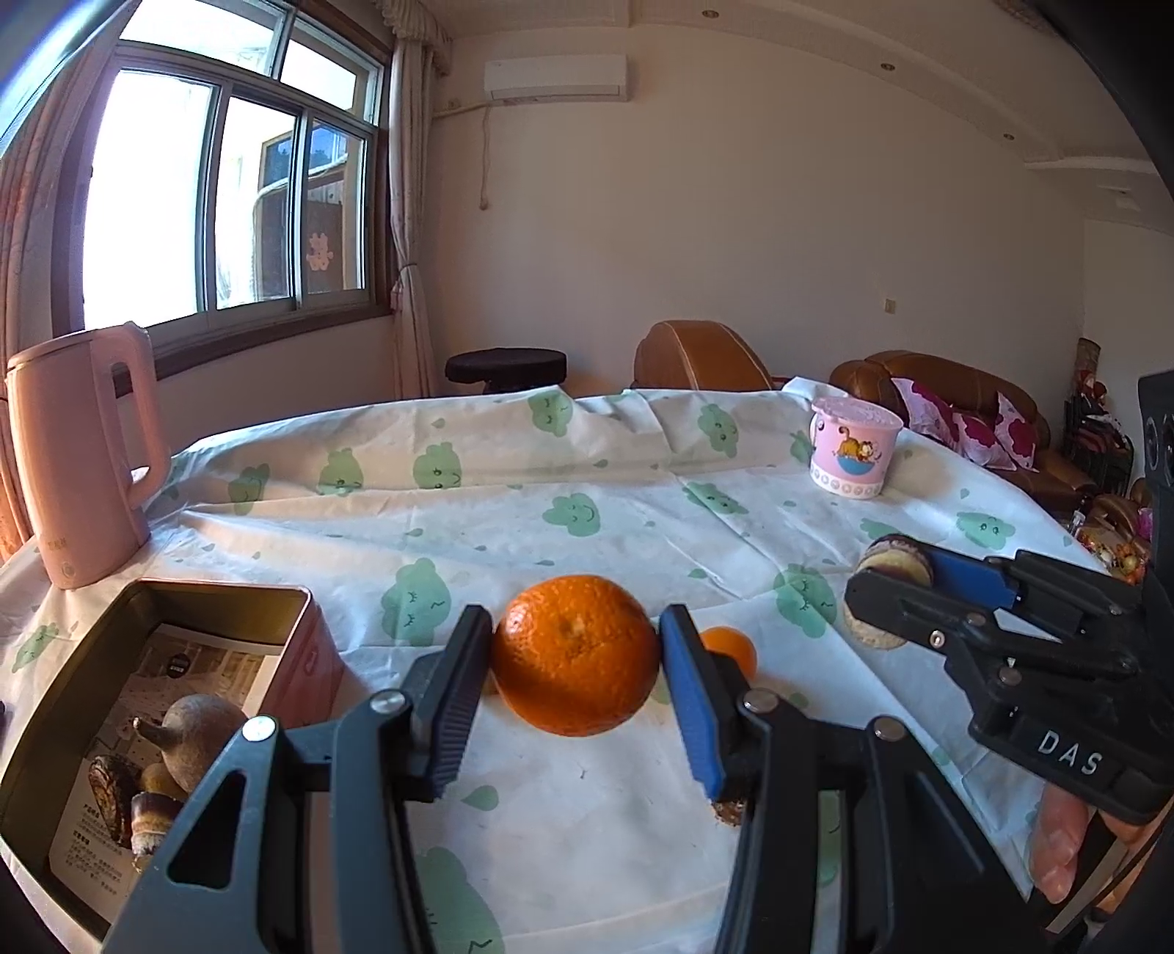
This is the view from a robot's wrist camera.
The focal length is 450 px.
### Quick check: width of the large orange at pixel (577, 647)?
Roughly 4.3 centimeters.

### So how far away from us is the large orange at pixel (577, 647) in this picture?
Roughly 10.4 centimeters.

